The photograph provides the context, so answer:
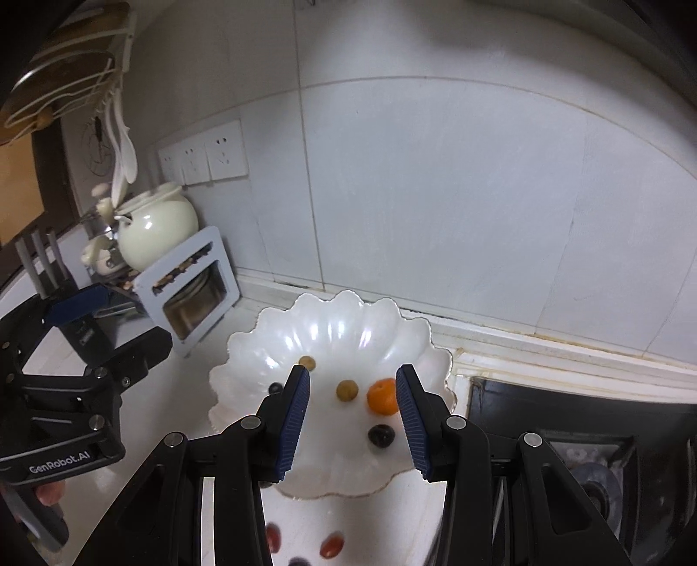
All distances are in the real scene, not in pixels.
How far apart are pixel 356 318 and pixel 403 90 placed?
1.006 ft

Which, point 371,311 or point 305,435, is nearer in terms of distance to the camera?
point 305,435

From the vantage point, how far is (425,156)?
10.16 inches

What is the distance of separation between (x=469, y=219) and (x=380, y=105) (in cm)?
16.6

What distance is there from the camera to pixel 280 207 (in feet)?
1.230

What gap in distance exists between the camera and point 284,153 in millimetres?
318

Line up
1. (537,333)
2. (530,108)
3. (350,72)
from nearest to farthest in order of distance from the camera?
(530,108) → (350,72) → (537,333)

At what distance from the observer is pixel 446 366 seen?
11.28 inches

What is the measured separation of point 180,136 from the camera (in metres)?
0.350

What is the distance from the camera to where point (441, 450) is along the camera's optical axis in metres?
0.070

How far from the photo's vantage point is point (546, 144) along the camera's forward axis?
18.9 cm

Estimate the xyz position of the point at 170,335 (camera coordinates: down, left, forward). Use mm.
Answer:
(19, 95, 117)

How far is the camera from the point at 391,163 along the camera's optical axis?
0.278m

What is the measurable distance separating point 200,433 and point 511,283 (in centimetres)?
45.9

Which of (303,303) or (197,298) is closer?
(303,303)

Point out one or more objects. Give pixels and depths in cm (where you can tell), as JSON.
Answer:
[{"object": "black stove", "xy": [579, 435]}, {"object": "white scalloped dish", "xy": [330, 330], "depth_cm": 39.0}]

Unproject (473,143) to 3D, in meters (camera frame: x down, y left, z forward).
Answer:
(-0.163, -0.127, 0.227)

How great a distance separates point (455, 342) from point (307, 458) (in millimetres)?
262
